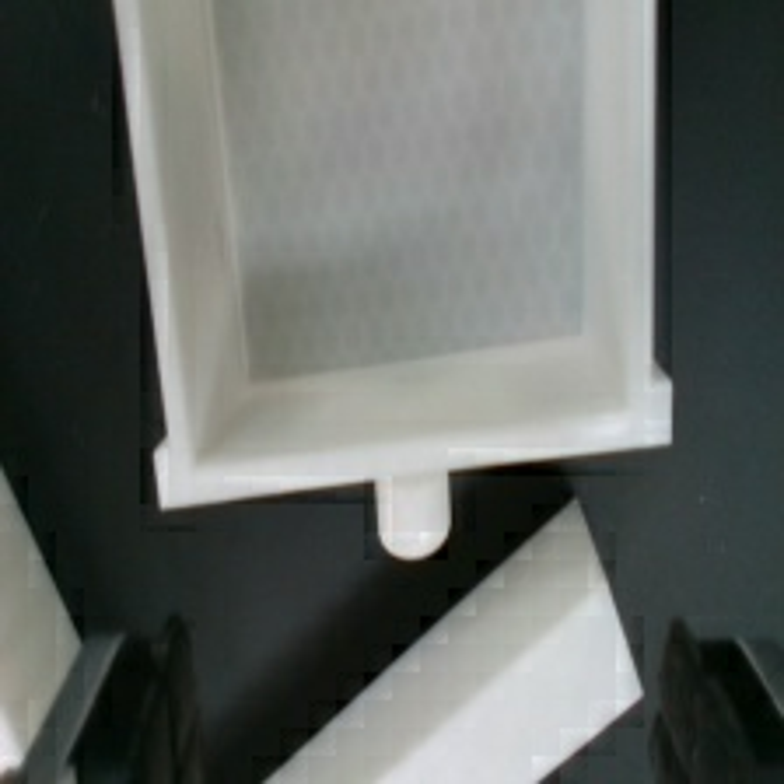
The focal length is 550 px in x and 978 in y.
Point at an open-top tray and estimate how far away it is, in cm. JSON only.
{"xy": [404, 246], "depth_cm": 15.5}
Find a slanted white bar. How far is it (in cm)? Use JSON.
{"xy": [526, 666], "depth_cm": 14.0}
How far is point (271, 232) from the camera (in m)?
0.16
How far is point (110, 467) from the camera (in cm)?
17.1
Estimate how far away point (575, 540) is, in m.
0.15
